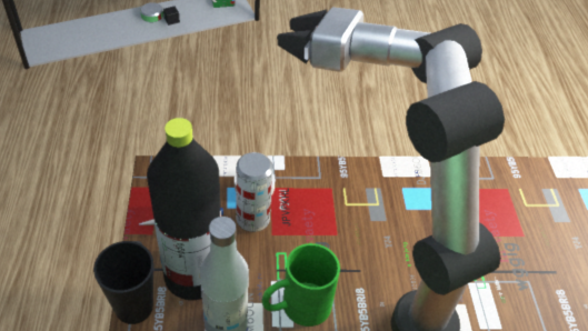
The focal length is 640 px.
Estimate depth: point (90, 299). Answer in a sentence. The depth of point (90, 299) is 159 centimetres.
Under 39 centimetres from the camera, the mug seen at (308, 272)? no
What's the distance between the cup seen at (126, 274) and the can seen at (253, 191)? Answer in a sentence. The actual distance between the cup seen at (126, 274) and the can seen at (253, 191) is close to 22 centimetres.
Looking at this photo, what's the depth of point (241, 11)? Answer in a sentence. The estimated depth of point (241, 11) from the camera is 240 centimetres.
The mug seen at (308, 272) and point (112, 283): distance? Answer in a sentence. As the crow flies, the mug seen at (308, 272) to point (112, 283) is 28 centimetres.
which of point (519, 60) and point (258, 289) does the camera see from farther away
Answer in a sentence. Comparing how far point (519, 60) and point (258, 289) are from the camera, the farther is point (519, 60).
